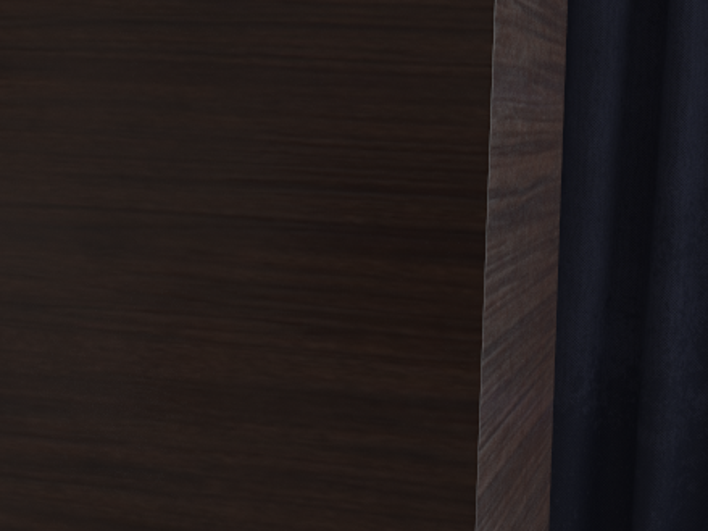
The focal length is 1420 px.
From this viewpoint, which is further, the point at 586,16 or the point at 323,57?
the point at 586,16

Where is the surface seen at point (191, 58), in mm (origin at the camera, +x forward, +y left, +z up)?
(1253, 145, 182)

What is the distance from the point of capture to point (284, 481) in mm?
1267

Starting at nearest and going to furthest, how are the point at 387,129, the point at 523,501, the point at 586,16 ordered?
the point at 387,129
the point at 523,501
the point at 586,16

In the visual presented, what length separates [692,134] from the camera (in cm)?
269

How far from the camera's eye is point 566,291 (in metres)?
2.77

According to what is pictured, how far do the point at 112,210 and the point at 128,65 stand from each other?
0.13 meters

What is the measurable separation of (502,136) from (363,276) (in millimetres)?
172

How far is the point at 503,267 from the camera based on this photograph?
129 cm

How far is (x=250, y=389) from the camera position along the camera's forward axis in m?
1.27

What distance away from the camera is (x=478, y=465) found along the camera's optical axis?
1219 millimetres

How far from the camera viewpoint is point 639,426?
9.13ft

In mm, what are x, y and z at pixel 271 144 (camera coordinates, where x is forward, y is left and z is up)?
(1240, 72, 105)

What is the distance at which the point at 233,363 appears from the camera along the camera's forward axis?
1.27 metres

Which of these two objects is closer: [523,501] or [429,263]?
[429,263]

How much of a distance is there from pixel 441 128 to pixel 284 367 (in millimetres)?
248

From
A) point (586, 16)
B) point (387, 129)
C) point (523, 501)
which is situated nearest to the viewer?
point (387, 129)

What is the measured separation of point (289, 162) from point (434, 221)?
138 mm

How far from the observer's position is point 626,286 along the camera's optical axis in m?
2.84

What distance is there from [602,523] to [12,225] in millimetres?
1853

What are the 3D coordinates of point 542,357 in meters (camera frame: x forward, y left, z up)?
(1.56, -0.20, -0.10)

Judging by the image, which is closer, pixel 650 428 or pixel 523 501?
pixel 523 501

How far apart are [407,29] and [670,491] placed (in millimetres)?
1790
